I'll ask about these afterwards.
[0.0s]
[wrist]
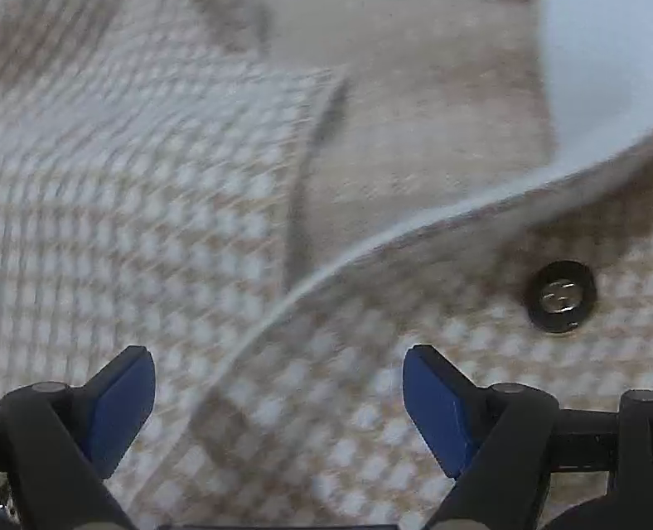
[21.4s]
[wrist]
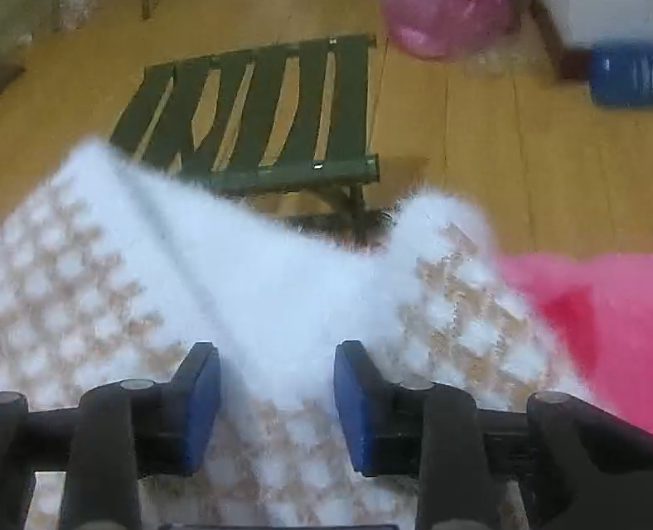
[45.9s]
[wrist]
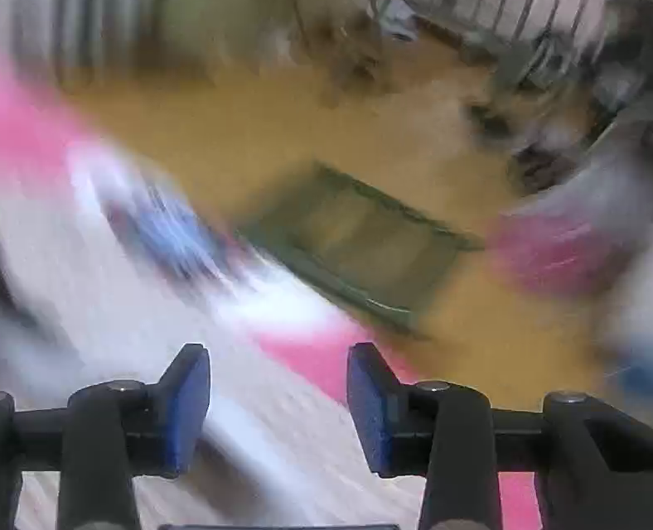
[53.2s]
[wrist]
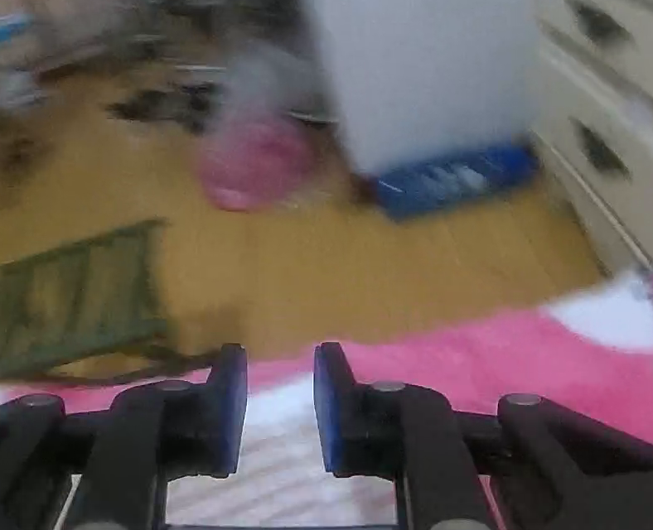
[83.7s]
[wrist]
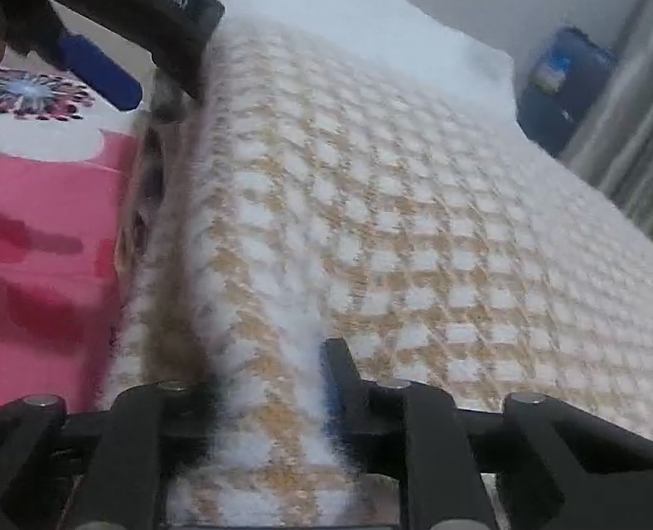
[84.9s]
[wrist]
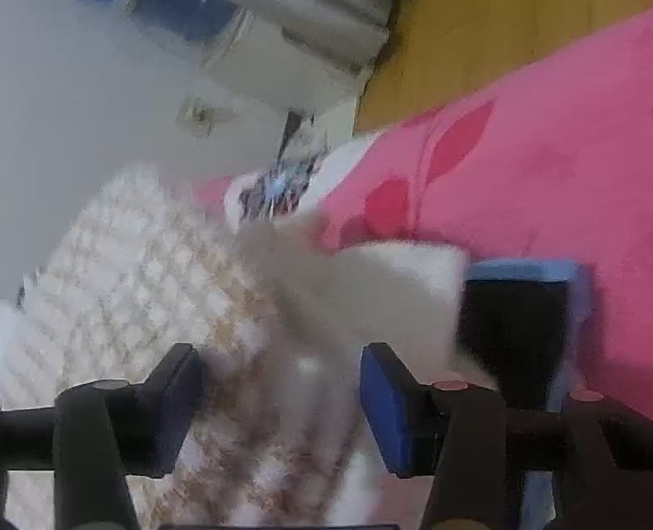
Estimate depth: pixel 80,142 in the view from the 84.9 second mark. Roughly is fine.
48 inches
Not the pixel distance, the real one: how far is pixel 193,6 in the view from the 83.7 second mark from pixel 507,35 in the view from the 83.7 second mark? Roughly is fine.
49 inches
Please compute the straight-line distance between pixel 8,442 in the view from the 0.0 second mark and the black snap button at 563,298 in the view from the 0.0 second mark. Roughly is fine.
8 inches
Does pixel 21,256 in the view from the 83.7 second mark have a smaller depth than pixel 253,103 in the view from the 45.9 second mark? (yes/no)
yes
